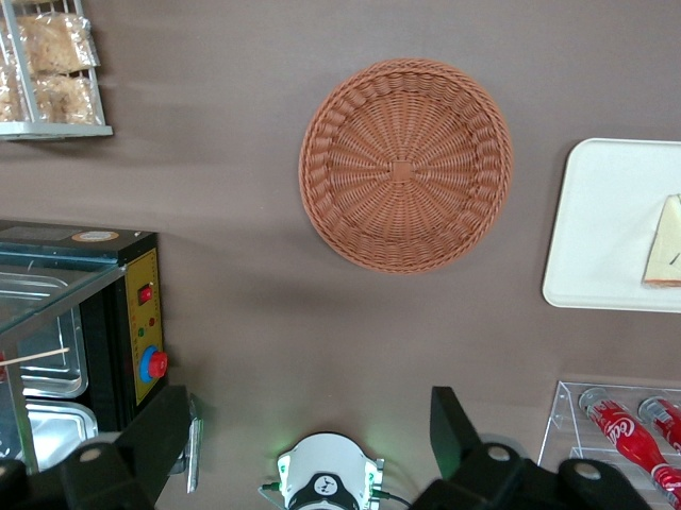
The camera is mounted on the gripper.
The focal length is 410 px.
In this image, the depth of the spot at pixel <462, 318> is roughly 691 mm.
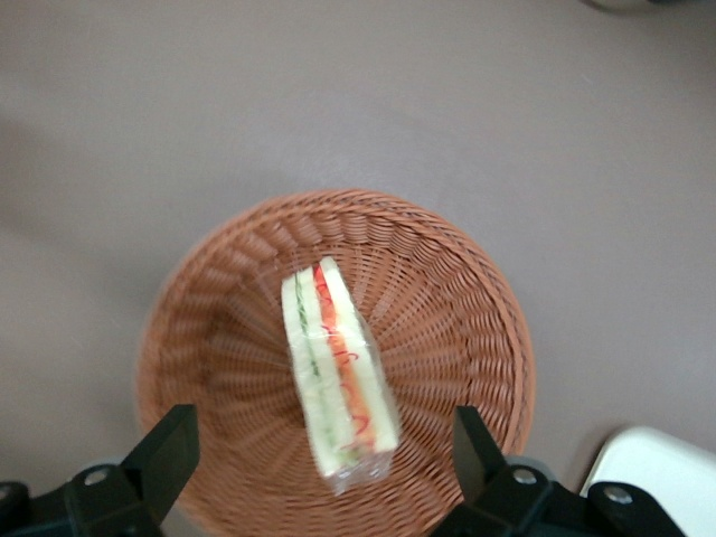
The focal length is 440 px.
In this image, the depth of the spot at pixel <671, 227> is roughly 380 mm.
